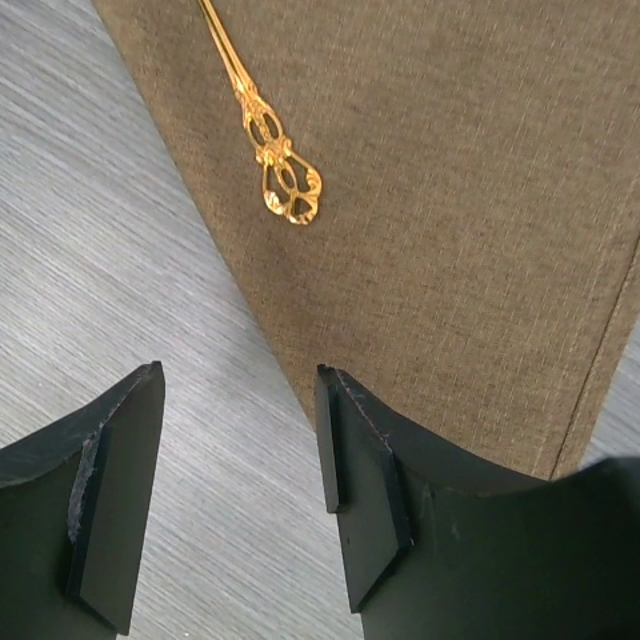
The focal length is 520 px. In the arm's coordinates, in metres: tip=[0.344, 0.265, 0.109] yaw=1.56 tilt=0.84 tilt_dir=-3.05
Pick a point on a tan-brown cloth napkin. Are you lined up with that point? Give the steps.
Tan-brown cloth napkin: at (490, 139)
Where the gripper would land if lowered straight down: (266, 350)
Offset right in the picture ≈ 0.095 m
Offset up in the picture ≈ 0.091 m
Picture right, in the arm's axes = (cos(yaw), sin(yaw)) = (cos(1.56), sin(1.56)) = (0.011, 1.000)
Picture up, in the arm's axes = (-sin(yaw), cos(yaw)) = (-1.000, 0.011)
Move = offset right * picture right + offset up * picture up = 0.095 * (0.011, 1.000) + 0.091 * (-1.000, 0.011) = (-0.090, 0.096) m
Target = tip + move = (0.344, 0.265) + (-0.090, 0.096) = (0.254, 0.361) m
Length of the move = sqrt((-0.090)^2 + 0.096^2) = 0.132 m
Lined up (within 0.02 m)? 0.132 >= 0.02, so no
